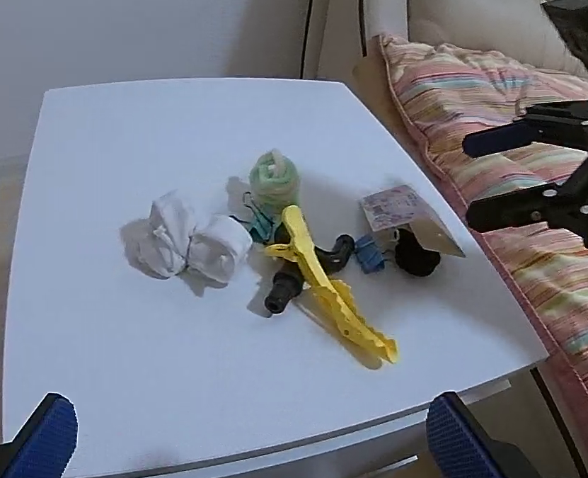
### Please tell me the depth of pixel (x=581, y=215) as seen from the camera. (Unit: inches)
6.7 in

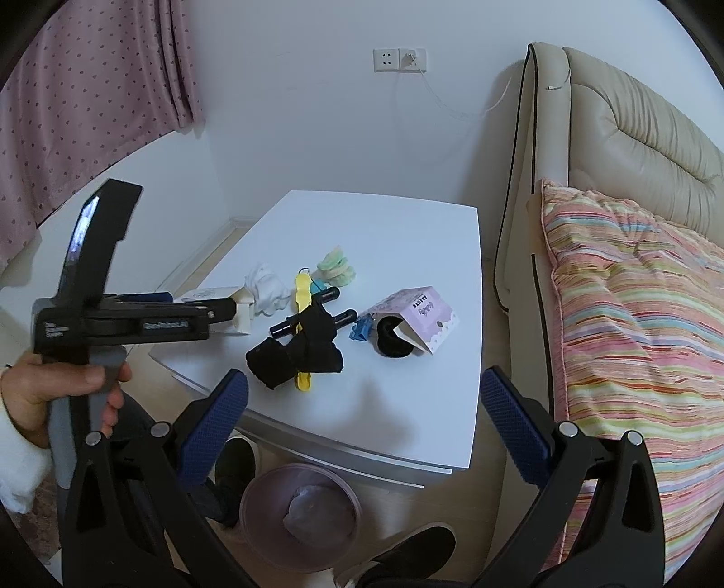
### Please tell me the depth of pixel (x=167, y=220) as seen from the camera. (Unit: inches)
37.9 in

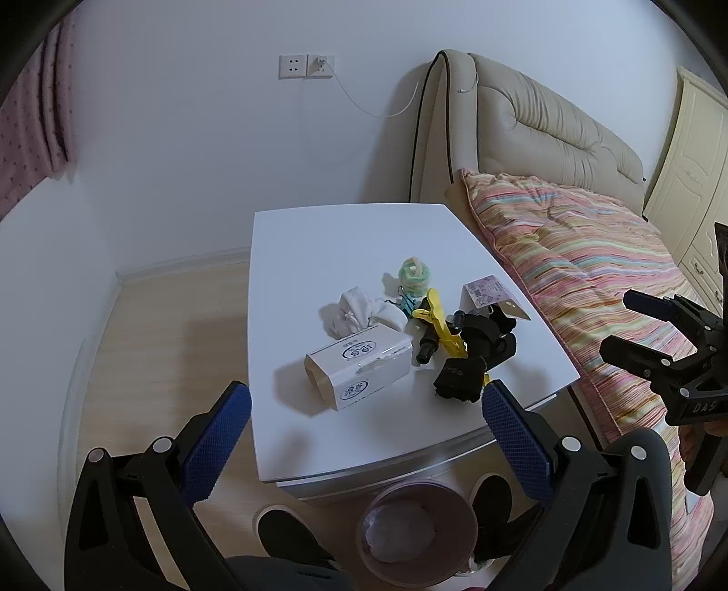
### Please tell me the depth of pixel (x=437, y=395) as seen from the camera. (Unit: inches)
9.2 in

